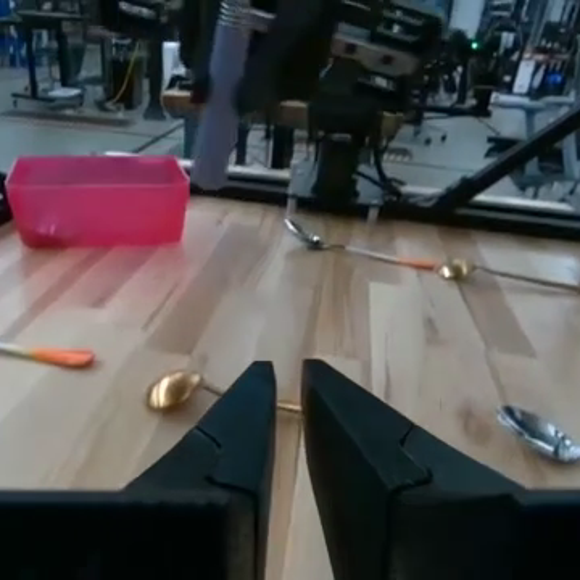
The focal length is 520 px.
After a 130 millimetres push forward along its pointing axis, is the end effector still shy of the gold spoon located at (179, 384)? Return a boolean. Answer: True
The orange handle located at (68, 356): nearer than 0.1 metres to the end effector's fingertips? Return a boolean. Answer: False
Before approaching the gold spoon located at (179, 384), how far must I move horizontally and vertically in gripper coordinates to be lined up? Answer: Left 0.054 metres, down 0.118 metres
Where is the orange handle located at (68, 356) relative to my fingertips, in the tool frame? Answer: Left 0.136 metres, down 0.112 metres, forward 0.236 metres
